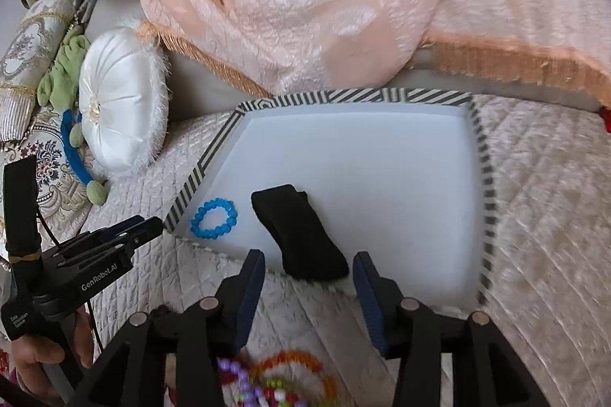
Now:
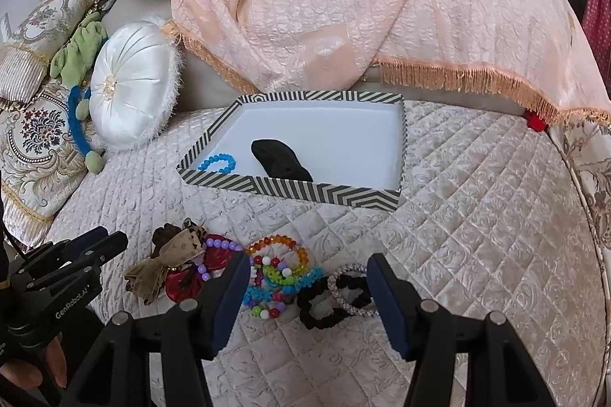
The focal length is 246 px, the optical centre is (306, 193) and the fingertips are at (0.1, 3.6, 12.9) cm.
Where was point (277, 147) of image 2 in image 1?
[288, 215]
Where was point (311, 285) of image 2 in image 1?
out of view
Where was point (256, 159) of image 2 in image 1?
[260, 222]
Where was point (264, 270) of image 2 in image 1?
[278, 405]
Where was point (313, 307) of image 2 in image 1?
out of view
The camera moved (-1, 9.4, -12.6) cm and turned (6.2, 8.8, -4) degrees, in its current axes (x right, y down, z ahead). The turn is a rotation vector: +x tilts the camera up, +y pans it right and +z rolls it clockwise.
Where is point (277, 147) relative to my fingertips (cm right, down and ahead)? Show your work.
Same point in image 1: (288, 215)
Lens distortion: small
Corrected for the turn = (288, 215) rotated by (-6.2, -8.8, 4) degrees = (246, 240)
Disparity in y = 240 − 147 = 93 px
Pixels from centre = 240 − 193 = 47 px
Depth = (focal length × move down − pixels from centre × move ahead) / disparity = (246 × 9.4 − 47 × (-12.6)) / 93 = (2312.4 − (-592.2)) / 93 = 2904.6 / 93 = 31.2 cm
Right of the camera ≈ -3.8 cm
Down from the camera ≈ -6.0 cm
Offset = (right, down, depth) − fingertips = (-3.8, -6.0, 31.2) − (0.1, 3.6, 12.9) = (-3.9, -9.6, 18.3) cm
If I closed now, would that point be between the fingertips? no
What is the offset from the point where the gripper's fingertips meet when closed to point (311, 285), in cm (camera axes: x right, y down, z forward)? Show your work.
Same point in image 1: out of view, so can't triangulate
Depth ≈ 21.5 cm
Right of the camera ≈ 0.4 cm
Down from the camera ≈ 8.4 cm
Offset = (right, down, depth) − fingertips = (0.4, 8.4, 21.5) − (0.1, 3.6, 12.9) = (0.3, 4.8, 8.6) cm
If I closed now, would that point be between the fingertips? no
